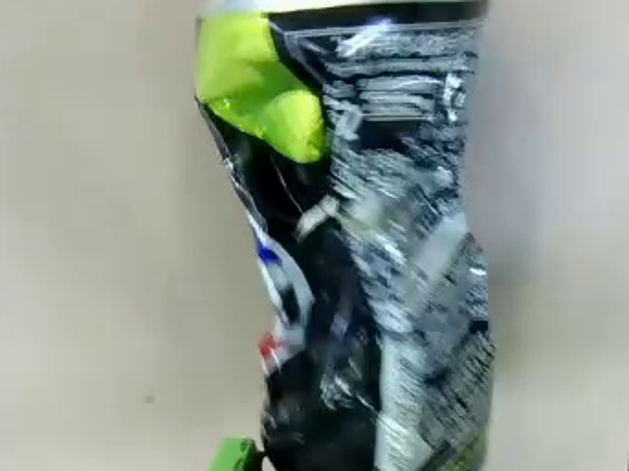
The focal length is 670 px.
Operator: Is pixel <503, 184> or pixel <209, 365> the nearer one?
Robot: Pixel <503, 184>, I think.
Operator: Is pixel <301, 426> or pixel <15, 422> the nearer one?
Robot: Pixel <301, 426>, I think.
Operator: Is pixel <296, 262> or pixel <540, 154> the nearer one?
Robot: Pixel <296, 262>, I think.
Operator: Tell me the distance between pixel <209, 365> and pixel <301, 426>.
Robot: The distance is about 5.7 cm.
